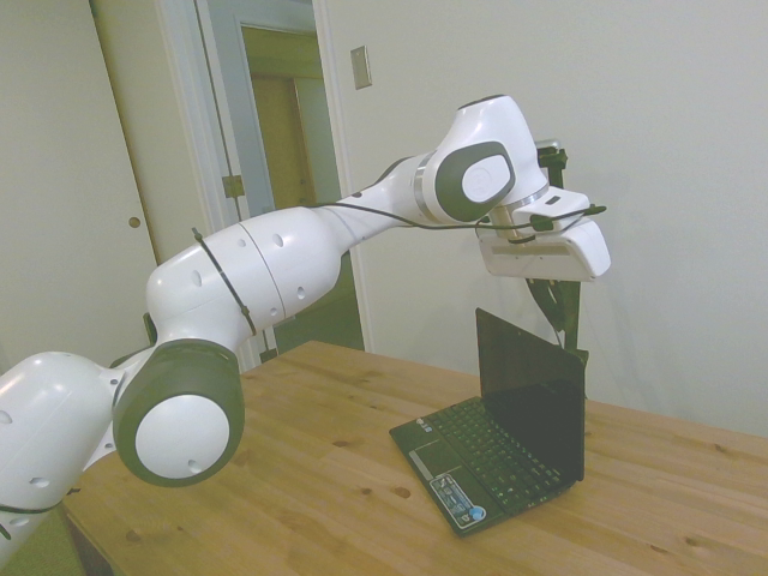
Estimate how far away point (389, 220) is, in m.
0.630
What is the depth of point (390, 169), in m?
0.640
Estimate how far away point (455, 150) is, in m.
0.533
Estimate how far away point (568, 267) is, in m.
0.597
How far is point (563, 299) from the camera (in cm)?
64.7
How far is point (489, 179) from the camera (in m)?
0.536
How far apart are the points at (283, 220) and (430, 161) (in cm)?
19.6
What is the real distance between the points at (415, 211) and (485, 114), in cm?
13.9
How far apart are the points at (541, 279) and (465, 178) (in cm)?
22.9
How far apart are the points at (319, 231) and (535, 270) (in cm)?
32.9
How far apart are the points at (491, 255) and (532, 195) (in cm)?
14.2
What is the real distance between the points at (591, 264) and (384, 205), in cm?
26.8
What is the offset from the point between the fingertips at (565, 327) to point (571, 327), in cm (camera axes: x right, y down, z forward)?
0.1, -0.2, -1.9
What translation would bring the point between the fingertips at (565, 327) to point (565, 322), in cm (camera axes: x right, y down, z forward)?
-0.9, -0.9, -2.2
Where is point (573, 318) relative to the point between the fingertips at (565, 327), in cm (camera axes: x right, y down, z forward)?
0.2, -1.4, -2.2
